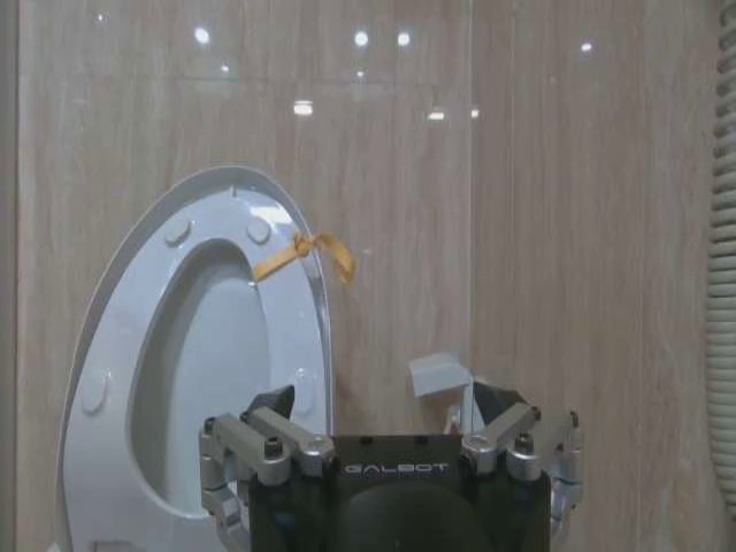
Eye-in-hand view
**Need the farther of the point at [483, 294] and the point at [464, 75] from the camera.**
the point at [464, 75]

**For my depth test, please say which of the point at [646, 174] and the point at [703, 419] is the farther object.**
the point at [646, 174]

**What is the depth value of the point at [659, 455], in cm?**
28.2 cm

**What distance separates the point at [213, 261] from the camera, in cm?**
60.5 cm

**what's the real distance the point at [483, 294] to the point at [659, 455]
Give it in cm.**
46.9 cm

**dist the point at [213, 261] to the point at [703, 419], in cm?**
60.7 cm

